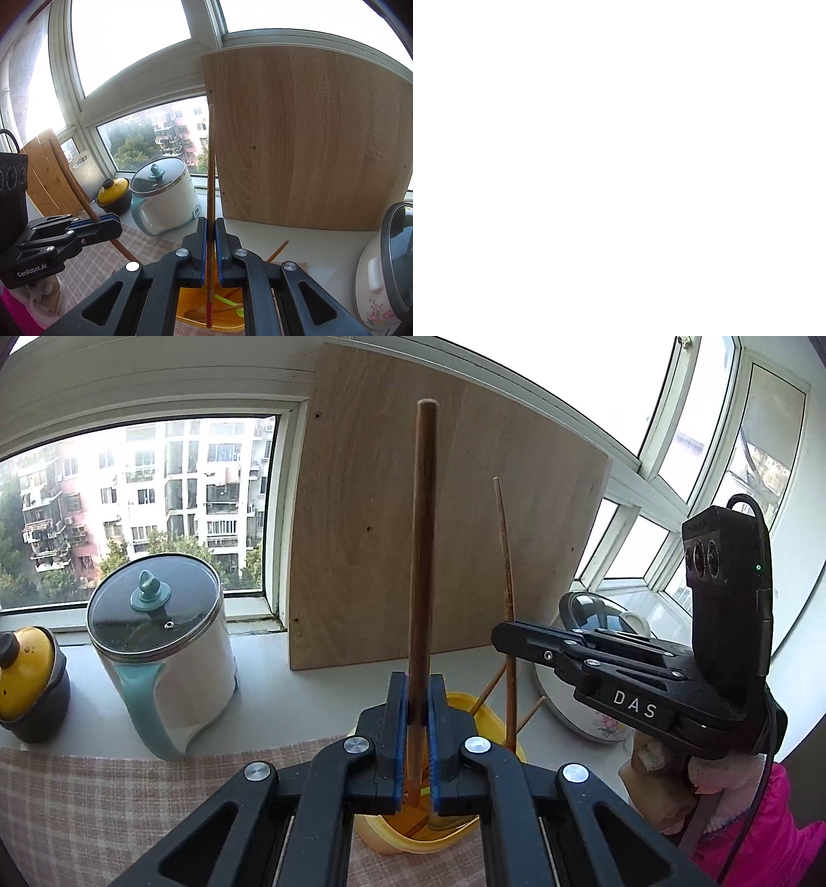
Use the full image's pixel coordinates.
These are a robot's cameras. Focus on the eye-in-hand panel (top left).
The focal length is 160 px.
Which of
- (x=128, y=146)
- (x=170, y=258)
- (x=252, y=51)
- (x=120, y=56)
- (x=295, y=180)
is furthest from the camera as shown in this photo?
(x=128, y=146)

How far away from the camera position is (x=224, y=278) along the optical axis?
66mm

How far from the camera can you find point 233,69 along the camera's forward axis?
24.5cm

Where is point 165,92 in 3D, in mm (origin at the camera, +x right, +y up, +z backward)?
(-108, 224, -353)

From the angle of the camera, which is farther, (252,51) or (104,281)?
(104,281)

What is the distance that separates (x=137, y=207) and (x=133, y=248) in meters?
0.16

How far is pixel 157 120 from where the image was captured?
1.664 ft

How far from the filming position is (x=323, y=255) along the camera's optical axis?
27.1 centimetres

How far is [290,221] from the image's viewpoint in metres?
0.36

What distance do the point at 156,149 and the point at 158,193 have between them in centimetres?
29.2

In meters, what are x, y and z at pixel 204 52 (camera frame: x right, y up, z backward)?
(-0.005, 0.268, -0.257)

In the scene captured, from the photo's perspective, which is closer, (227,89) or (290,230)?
(227,89)

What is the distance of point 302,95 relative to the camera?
0.714ft

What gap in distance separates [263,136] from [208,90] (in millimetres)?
145

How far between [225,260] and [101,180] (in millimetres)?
875

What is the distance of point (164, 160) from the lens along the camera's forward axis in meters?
0.48

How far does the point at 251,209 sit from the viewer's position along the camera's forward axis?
1.283 ft
